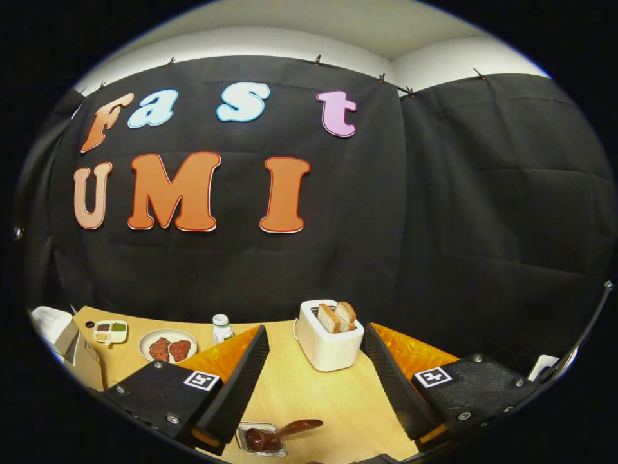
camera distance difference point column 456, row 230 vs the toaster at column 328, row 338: 26.1 cm.
